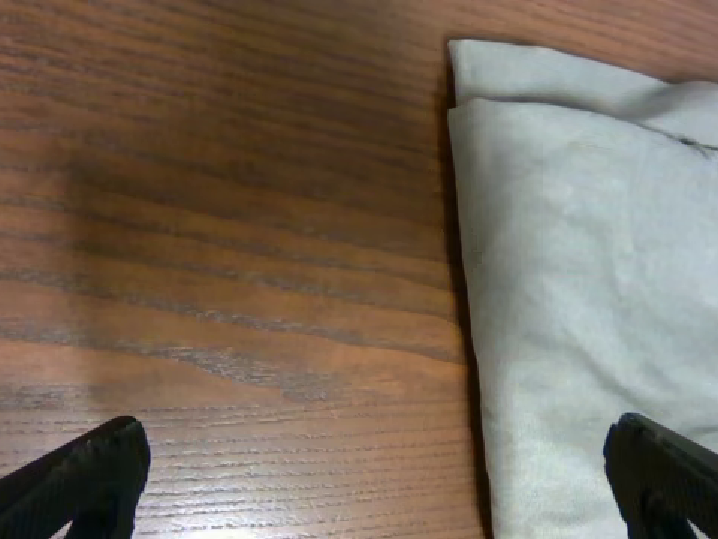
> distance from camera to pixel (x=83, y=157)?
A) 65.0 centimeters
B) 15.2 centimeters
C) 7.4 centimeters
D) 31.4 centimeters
B
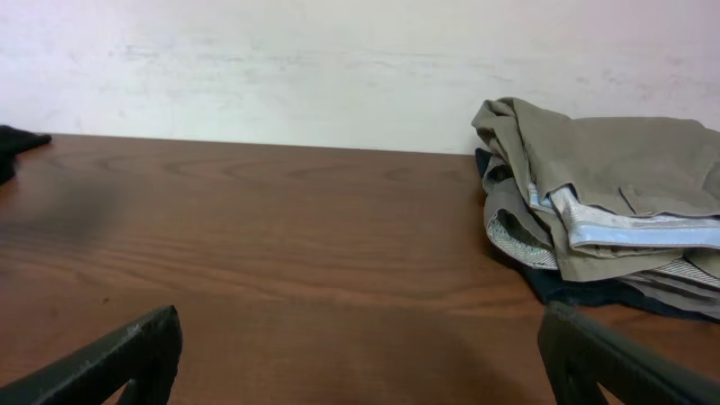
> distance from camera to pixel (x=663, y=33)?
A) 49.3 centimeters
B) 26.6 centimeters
A
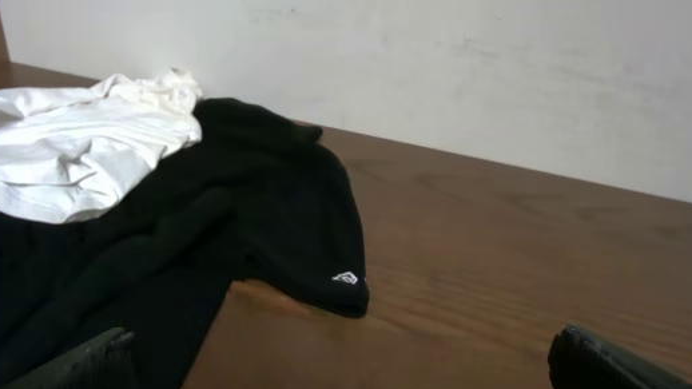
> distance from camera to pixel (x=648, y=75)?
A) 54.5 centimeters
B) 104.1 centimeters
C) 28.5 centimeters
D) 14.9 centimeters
A
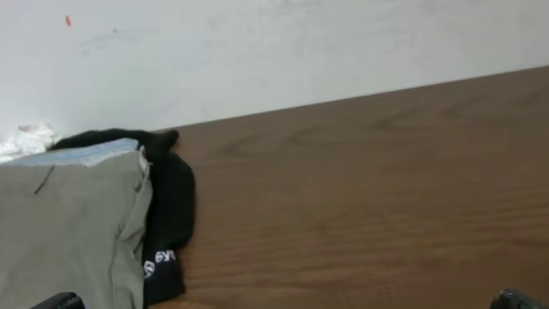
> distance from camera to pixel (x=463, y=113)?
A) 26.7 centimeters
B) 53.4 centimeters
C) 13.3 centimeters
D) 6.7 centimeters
B
